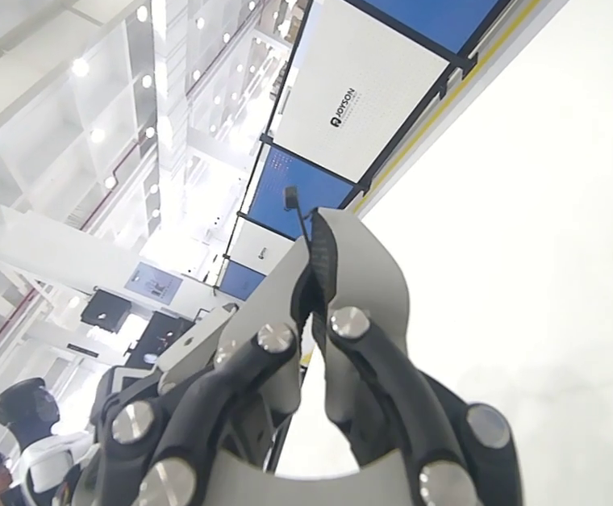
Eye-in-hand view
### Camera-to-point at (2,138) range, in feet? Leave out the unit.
16.7

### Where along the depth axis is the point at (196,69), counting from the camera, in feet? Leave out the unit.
24.5

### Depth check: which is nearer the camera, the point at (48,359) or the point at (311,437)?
point at (311,437)

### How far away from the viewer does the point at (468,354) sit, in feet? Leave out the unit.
0.9

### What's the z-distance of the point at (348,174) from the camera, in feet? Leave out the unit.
11.1

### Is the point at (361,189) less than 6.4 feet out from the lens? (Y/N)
N

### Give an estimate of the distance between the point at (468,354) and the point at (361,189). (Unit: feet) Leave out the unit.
10.8

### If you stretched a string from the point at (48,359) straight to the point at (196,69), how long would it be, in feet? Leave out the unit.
20.6

